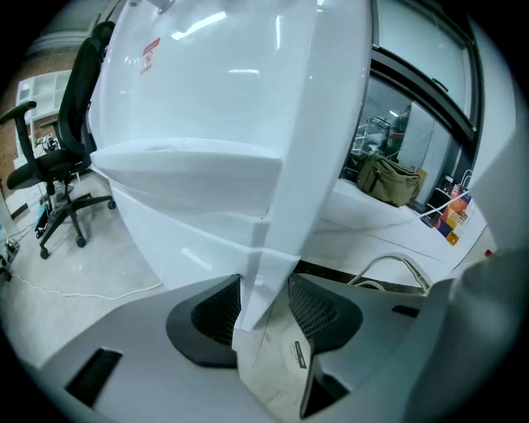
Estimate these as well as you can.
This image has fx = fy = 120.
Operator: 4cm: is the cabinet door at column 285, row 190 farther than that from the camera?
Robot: Yes
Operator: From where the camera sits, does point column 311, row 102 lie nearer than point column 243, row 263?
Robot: Yes
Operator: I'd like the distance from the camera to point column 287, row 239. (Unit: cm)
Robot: Maybe 8.5cm.
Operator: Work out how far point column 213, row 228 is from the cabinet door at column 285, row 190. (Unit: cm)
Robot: About 6.6cm.
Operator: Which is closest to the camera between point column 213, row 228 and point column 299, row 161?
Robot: I'd say point column 299, row 161.
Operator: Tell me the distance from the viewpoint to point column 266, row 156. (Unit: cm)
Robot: Depth: 6.4cm.
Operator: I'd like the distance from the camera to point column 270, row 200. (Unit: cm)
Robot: Approximately 7.5cm.
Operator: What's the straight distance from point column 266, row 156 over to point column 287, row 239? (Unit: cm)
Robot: Roughly 5.5cm.
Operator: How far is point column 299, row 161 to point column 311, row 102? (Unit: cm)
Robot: Looks like 3.1cm.
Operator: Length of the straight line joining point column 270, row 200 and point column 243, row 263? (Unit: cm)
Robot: My estimate is 6.3cm.
